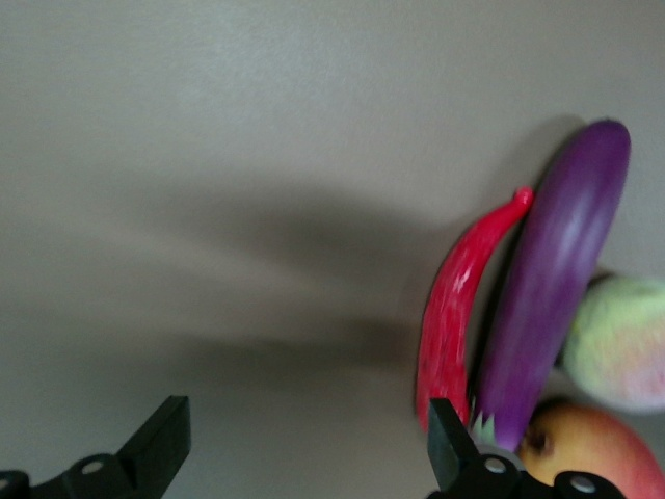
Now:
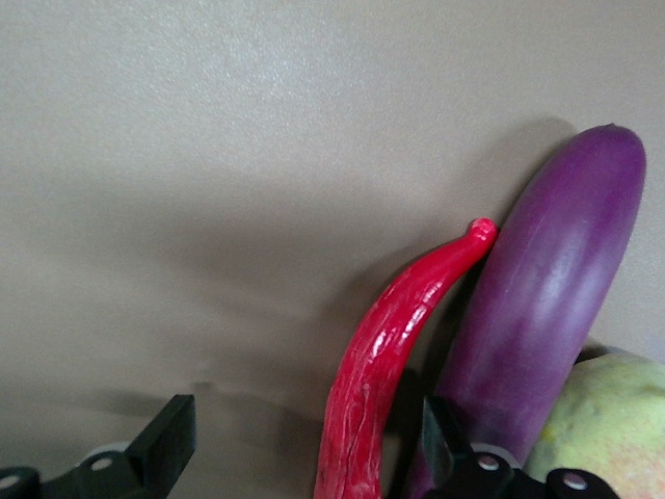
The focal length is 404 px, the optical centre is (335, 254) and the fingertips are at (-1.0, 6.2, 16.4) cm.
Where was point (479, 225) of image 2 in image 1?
[521, 191]
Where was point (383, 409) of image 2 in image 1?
[465, 316]
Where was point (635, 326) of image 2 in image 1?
[637, 255]
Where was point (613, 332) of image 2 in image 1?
[621, 259]
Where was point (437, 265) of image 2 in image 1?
[495, 220]
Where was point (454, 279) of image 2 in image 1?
[508, 228]
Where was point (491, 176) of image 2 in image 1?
[528, 157]
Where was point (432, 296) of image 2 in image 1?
[494, 241]
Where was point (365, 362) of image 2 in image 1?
[451, 287]
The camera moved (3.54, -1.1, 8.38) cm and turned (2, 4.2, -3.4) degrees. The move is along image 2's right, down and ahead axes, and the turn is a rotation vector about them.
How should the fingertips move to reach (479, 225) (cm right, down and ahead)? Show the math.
In image 1: (521, 191)
Lens distortion: small
Corrected for the turn = (521, 191) rotated by (-2, -4.2, 3.4) degrees = (488, 217)
Shift in x = 488 - 479 = 9 px, too small to triangulate
Estimated depth ≈ 15.5 cm
Right of the camera = (x - centre x) × depth / focal length = (479 - 335) × 15.5 / 404 = 5.5 cm
Down from the camera = (y - centre y) × depth / focal length = (225 - 254) × 15.5 / 404 = -1.1 cm
Offset = (right, down, depth) - fingertips = (5.5, -1.1, 15.5) - (-1.0, 6.2, 16.4) = (6.5, -7.3, -0.9) cm
Between the fingers? no
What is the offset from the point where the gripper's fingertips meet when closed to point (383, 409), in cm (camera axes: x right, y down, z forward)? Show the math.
In image 1: (465, 316)
Lens distortion: small
Corrected for the turn = (465, 316) rotated by (-2, -4.2, 3.4) degrees = (429, 336)
Shift in y = 336 - 409 = -73 px
Pixels from centre = 336 - 254 = 82 px
Depth = (focal length × move down - pixels from centre × move ahead) / shift = (404 × (-1.1) - 82 × 8.38) / (-73) = (-444.4 - 687.16) / (-73) = -1131.56 / (-73) = 15.5 cm
Right of the camera = (x - centre x) × depth / focal length = (383 - 335) × 15.5 / 404 = 1.8 cm
Down from the camera = (y - centre y) × depth / focal length = (409 - 254) × 15.5 / 404 = 5.9 cm
Offset = (right, down, depth) - fingertips = (1.8, 5.9, 15.5) - (-1.0, 6.2, 16.4) = (2.8, -0.3, -0.9) cm
Between the fingers? maybe
